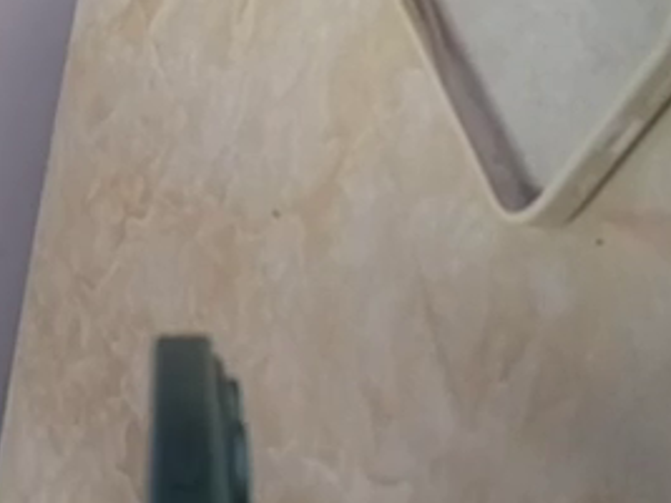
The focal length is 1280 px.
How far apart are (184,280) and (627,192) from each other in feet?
0.770

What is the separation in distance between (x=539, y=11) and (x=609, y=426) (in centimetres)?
10.3

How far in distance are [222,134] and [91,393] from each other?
15.5 cm

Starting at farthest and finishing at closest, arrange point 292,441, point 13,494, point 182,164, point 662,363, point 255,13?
1. point 13,494
2. point 182,164
3. point 255,13
4. point 292,441
5. point 662,363

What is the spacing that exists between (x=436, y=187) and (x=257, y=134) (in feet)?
0.372

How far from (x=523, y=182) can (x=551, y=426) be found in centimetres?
6.0

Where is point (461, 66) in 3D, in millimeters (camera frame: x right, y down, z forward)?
(33, -49, 341)

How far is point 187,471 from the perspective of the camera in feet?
0.392

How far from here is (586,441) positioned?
11.23 inches

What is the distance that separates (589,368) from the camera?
28.7 cm

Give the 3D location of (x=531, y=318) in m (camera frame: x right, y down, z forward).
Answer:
(0.047, 0.016, 0.307)

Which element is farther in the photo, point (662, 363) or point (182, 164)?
point (182, 164)

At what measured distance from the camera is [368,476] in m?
0.360

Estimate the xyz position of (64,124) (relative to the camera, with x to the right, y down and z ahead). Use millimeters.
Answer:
(-135, -64, 631)

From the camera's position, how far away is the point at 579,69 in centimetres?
30.0

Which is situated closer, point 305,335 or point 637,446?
point 637,446

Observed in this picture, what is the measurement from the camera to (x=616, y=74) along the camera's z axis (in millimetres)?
289

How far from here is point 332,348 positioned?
38.4 cm

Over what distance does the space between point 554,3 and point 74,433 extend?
349mm

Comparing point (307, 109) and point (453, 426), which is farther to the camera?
point (307, 109)

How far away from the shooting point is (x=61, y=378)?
0.596 metres

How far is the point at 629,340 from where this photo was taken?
27.7 cm

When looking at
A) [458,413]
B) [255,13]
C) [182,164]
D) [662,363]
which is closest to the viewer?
[662,363]
